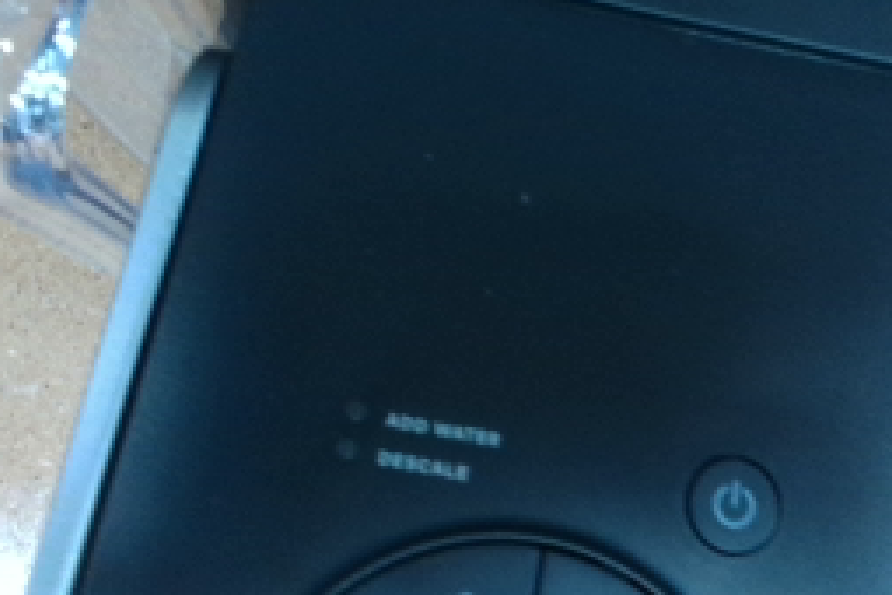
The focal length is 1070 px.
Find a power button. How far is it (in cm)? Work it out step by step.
Pixel: (732, 502)
Opposite edges: (734, 460), (734, 554)
Span in pixels = 554 - 460 = 94 px
True span ≈ 1.2 cm
Depth = focal length · true span / span in pixels = 1070 · 1.2 / 94 = 13.7 cm
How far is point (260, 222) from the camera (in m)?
0.141
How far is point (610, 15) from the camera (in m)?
0.153
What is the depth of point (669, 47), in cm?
15.2
